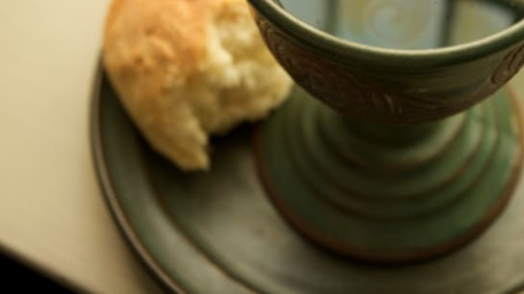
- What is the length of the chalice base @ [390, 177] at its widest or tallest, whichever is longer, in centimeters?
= 8.2
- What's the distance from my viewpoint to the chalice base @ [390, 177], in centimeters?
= 42.1
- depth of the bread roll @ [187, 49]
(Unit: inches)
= 16.4
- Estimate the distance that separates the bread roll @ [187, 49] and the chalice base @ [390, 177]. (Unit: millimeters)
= 77
